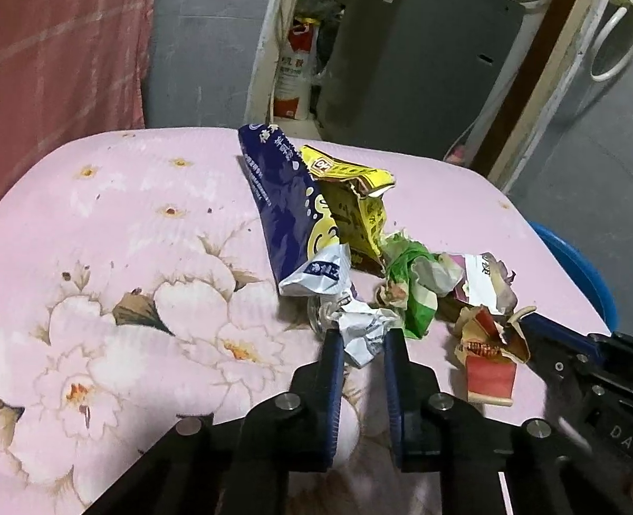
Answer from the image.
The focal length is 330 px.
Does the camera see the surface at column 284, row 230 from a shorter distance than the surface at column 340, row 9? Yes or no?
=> yes
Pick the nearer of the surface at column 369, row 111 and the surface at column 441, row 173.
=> the surface at column 441, row 173
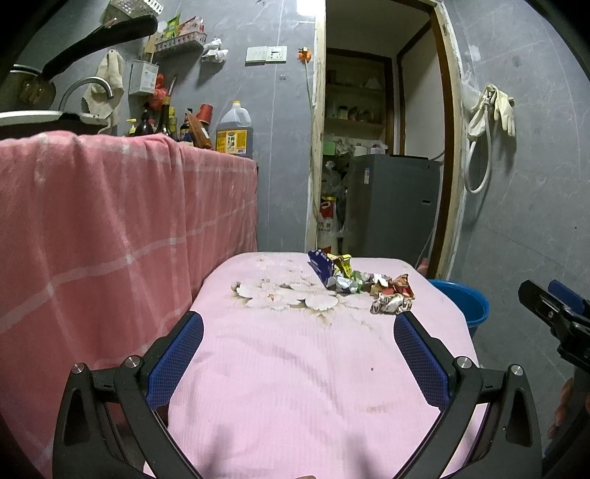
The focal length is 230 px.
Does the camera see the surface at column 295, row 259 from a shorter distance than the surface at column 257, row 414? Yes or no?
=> no
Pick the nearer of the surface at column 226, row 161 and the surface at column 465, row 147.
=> the surface at column 226, row 161
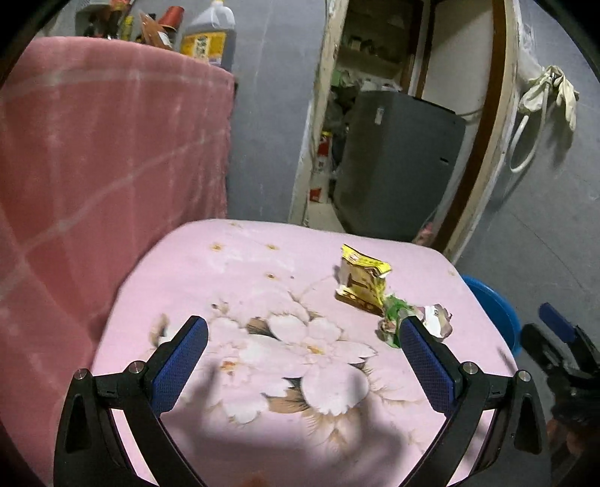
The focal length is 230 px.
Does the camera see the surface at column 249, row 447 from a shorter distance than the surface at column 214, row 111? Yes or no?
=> yes
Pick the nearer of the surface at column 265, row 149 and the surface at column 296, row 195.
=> the surface at column 265, row 149
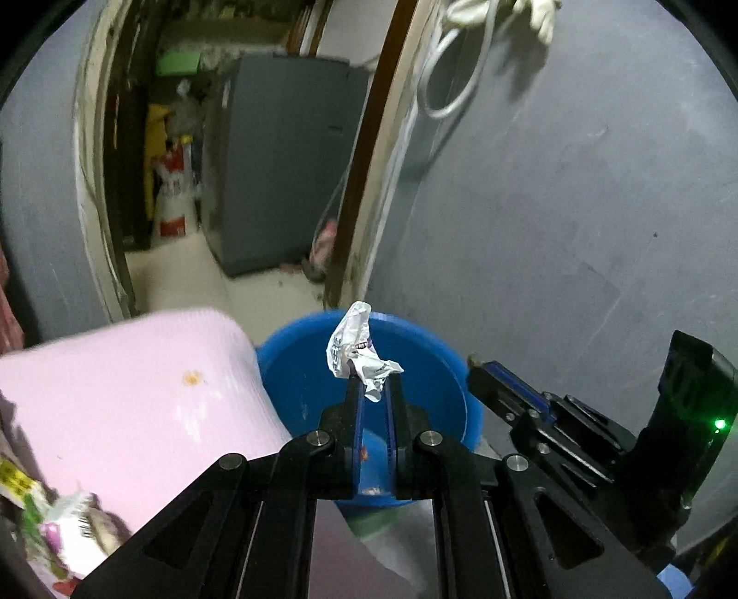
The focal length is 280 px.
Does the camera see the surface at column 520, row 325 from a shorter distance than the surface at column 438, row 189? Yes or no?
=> yes
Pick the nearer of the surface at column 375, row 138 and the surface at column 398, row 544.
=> the surface at column 398, row 544
